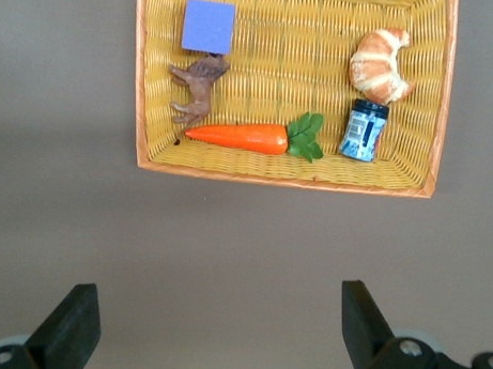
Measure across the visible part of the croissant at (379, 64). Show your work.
Real size ≈ 9.6 cm
Edge pixels: (377, 30), (383, 103)
Apparent size = √((383 − 377)² + (103 − 30)²) = 73 px
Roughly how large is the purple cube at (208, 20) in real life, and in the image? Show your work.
Real size ≈ 6.2 cm
Edge pixels: (204, 52), (212, 1)
Apparent size = √((212 − 204)² + (52 − 1)²) = 52 px
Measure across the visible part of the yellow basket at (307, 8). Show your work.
Real size ≈ 39.5 cm
Edge pixels: (137, 57), (450, 84)
Apparent size = √((450 − 137)² + (84 − 57)²) = 314 px
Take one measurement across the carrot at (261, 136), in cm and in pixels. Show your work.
Real size ≈ 17.6 cm
Edge pixels: (187, 136), (314, 136)
Apparent size = 314 − 187 = 127 px
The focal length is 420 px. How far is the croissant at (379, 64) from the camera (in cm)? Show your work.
Depth = focal length × real size ÷ apparent size = 420 × 9.6 ÷ 73 = 55.2 cm
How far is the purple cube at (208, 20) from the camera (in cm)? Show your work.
Depth = focal length × real size ÷ apparent size = 420 × 6.2 ÷ 52 = 50.1 cm
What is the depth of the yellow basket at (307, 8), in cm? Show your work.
Depth = focal length × real size ÷ apparent size = 420 × 39.5 ÷ 314 = 52.8 cm
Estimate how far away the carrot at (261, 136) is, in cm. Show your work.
Depth = focal length × real size ÷ apparent size = 420 × 17.6 ÷ 127 = 58.2 cm
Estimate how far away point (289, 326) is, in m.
0.63
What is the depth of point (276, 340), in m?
0.64
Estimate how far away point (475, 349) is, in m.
0.63
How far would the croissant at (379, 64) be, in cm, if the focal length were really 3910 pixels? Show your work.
Depth = focal length × real size ÷ apparent size = 3910 × 9.6 ÷ 73 = 514.2 cm
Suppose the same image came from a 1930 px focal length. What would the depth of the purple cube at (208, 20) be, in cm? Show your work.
Depth = focal length × real size ÷ apparent size = 1930 × 6.2 ÷ 52 = 230.1 cm
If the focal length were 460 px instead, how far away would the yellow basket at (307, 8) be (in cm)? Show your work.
Depth = focal length × real size ÷ apparent size = 460 × 39.5 ÷ 314 = 57.9 cm
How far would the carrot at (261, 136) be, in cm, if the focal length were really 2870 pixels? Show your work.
Depth = focal length × real size ÷ apparent size = 2870 × 17.6 ÷ 127 = 397.7 cm
